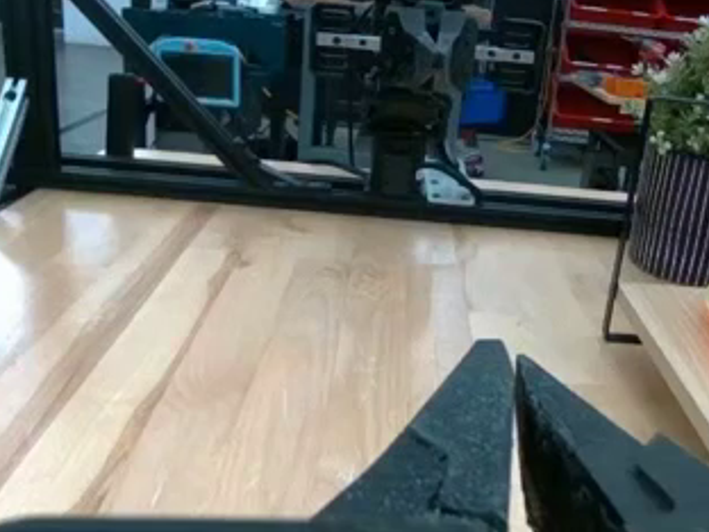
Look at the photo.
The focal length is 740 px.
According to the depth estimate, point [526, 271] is 634 millimetres from the camera.
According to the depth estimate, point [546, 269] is 642 millimetres from the camera.
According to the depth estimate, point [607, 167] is 3156 millimetres from the camera.
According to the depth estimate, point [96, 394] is 426 millimetres from the camera.
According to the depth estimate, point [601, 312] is 563 millimetres from the camera.
